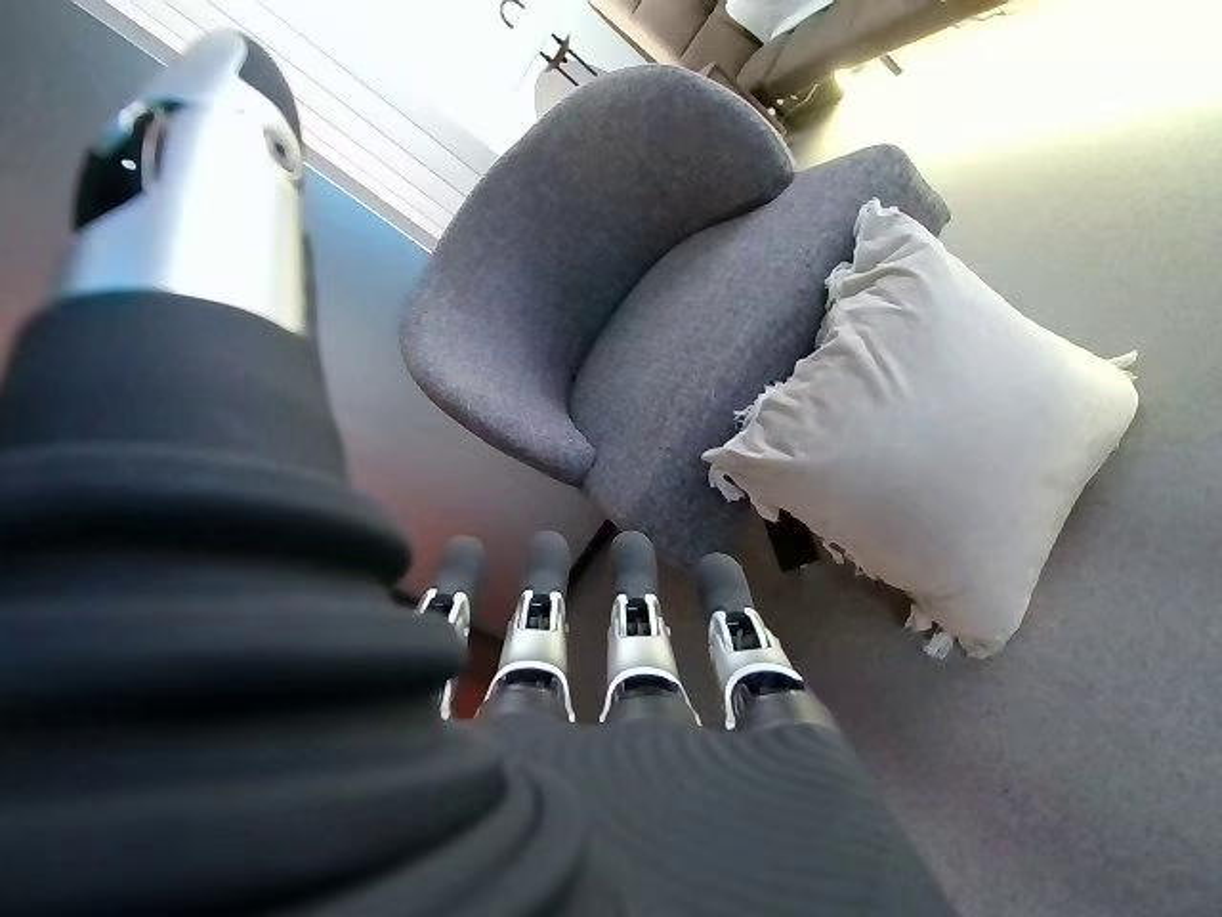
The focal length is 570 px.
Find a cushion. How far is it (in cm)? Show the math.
Location: (936, 440)
Endpoints: (810, 357), (1064, 520)
Size in the image = sqrt((1064 - 810)^2 + (520 - 357)^2) = 302 px
Real size ≈ 33.0 cm
Depth = focal length * real size / size in the image = 570 * 33.0 / 302 = 62.3 cm
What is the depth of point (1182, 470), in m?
0.61
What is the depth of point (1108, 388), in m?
0.62
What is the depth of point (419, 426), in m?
1.41
